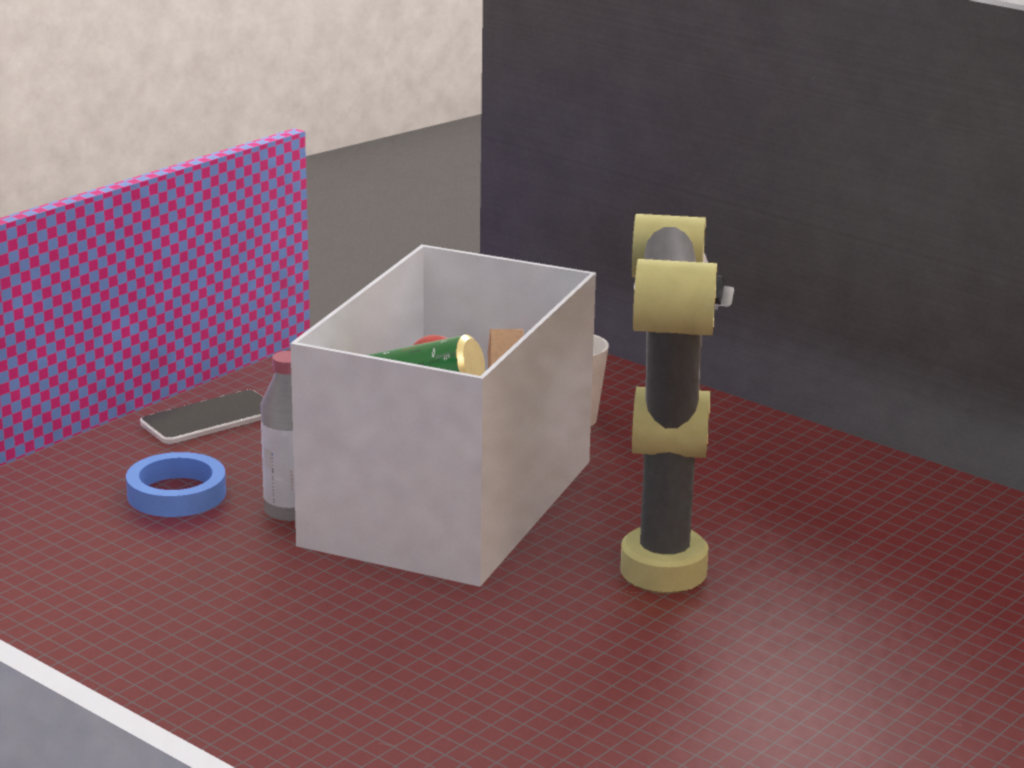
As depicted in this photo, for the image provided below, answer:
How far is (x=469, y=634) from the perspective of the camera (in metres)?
1.968

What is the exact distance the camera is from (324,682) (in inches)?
74.32

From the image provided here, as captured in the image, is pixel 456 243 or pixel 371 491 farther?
pixel 456 243

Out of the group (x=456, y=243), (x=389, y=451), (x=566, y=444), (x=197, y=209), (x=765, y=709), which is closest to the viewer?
(x=765, y=709)

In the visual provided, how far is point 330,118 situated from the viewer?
236.77 inches

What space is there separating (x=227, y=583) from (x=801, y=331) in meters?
0.826

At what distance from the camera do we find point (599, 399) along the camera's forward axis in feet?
7.825

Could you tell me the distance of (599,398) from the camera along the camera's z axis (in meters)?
2.383

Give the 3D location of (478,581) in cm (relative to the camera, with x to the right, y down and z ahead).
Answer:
(-3.2, 19.1, 204.8)

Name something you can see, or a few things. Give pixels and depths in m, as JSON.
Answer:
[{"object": "phone", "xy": [204, 417], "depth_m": 2.372}]

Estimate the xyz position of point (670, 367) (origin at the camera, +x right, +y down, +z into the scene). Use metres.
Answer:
(0.143, -0.015, 1.915)

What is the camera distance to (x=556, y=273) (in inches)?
87.71

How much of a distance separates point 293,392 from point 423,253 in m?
0.299

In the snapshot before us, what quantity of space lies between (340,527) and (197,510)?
17.8 centimetres

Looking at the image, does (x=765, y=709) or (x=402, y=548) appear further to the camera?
(x=402, y=548)

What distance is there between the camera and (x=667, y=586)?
6.680 ft

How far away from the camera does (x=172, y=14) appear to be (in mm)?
5547

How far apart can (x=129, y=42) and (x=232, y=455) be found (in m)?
3.393
